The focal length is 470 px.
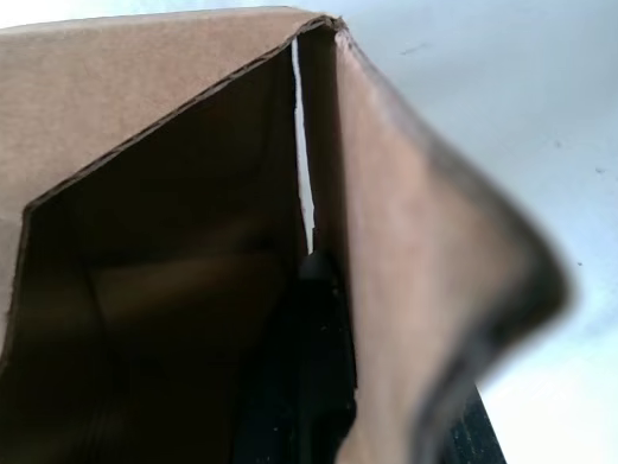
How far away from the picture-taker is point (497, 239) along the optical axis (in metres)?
0.067

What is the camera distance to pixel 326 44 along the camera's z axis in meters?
0.066

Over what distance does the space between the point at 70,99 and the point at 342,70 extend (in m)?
0.034

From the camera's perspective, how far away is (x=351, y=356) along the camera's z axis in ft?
0.218

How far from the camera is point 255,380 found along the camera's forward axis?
0.063 metres

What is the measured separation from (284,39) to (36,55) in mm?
29

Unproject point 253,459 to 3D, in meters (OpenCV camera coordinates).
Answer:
(-0.007, 0.028, 0.057)

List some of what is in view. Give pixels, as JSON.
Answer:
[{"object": "open box", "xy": [150, 180]}]

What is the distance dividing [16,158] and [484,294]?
57 millimetres

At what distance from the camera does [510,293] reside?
72 millimetres

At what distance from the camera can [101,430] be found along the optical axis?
10.3 cm

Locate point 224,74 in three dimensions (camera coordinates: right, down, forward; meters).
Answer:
(-0.010, -0.019, 0.056)

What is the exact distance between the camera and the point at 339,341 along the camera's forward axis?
0.221ft

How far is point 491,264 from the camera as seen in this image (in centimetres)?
6.0
